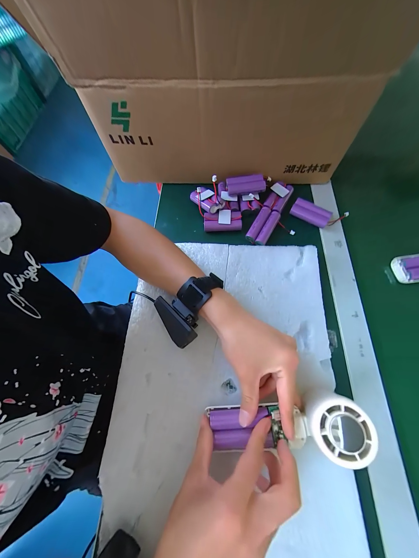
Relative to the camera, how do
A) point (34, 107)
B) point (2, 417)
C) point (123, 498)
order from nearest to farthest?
point (2, 417), point (123, 498), point (34, 107)

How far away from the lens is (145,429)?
229 mm

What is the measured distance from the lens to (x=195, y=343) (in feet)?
0.87

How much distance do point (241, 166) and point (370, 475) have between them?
24.06 inches

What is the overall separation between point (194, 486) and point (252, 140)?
0.53 m

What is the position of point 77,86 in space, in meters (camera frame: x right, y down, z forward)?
(-0.169, -0.246, 0.246)

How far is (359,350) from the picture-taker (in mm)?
270

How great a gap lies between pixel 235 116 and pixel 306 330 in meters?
0.35

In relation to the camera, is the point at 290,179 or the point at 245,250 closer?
the point at 245,250

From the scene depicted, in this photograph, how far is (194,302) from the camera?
0.23 m

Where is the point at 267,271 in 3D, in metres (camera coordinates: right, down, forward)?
(0.091, -0.013, 0.304)

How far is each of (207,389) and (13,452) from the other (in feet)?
0.61

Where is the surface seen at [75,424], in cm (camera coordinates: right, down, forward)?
(-19.8, 21.5, 28.5)

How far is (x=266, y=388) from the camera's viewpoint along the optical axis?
9.25 inches

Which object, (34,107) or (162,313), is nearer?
(162,313)

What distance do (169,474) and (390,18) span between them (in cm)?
55.0

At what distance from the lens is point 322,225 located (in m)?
0.34

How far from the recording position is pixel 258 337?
208 millimetres

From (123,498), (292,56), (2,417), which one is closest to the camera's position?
(2,417)

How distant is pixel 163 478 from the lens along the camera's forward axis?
211 millimetres

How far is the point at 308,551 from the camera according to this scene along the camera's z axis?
0.632ft

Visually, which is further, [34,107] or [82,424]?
[34,107]

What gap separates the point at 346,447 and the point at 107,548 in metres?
0.24
